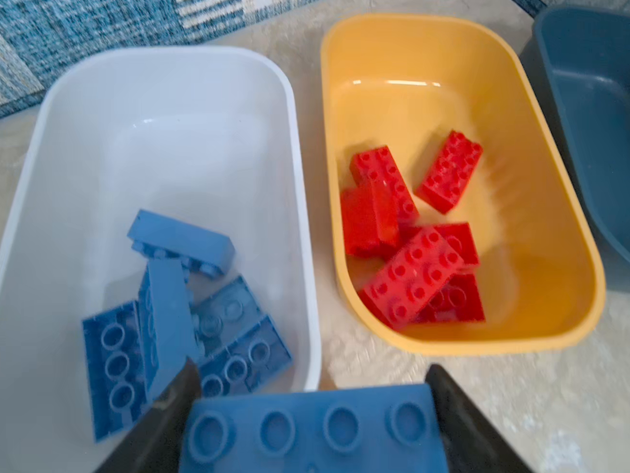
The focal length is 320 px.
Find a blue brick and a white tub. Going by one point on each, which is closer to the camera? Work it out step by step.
Blue brick: at (360, 439), depth ~ 7.3 cm
White tub: at (167, 129), depth ~ 27.9 cm
Compare the depths: 7.3 < 27.9
Closer: blue brick
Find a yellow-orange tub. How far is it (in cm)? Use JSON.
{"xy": [421, 77], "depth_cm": 32.0}
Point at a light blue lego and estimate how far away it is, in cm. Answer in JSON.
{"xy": [164, 236], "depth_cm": 21.1}
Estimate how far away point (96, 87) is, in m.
0.236
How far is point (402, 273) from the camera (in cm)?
20.0
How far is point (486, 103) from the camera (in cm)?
29.0
